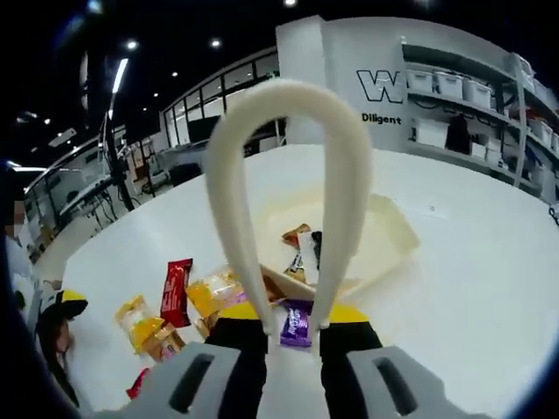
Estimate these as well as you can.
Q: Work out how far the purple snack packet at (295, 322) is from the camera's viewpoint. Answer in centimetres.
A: 13.1
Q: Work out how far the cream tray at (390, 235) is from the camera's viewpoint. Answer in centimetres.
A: 20.2
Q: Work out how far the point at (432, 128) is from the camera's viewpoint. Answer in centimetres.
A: 129.0
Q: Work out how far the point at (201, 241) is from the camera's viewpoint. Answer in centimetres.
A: 27.5
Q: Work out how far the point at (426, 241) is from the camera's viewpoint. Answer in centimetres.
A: 20.1
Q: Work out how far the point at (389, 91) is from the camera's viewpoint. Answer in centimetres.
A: 166.9
